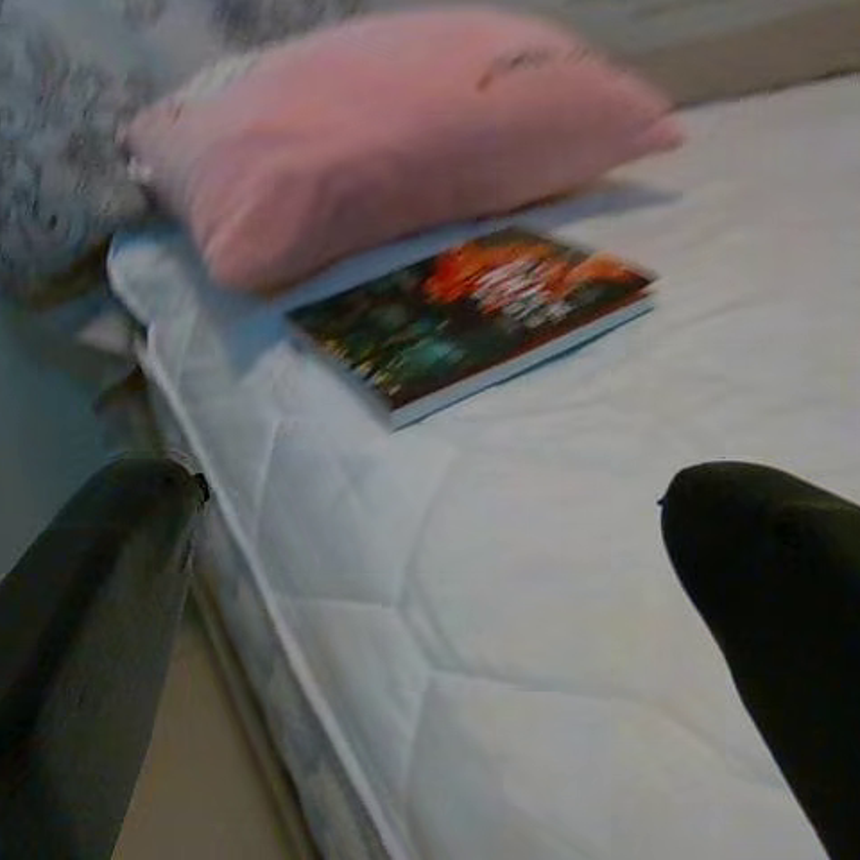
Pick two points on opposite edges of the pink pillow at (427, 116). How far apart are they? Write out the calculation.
Real span ≈ 35.8 cm
Edge pixels: (166, 204), (602, 58)
Span in pixels = √((602 - 166)² + (204 - 58)²) = 460 px
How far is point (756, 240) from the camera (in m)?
0.559
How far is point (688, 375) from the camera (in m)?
0.413
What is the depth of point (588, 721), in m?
0.252
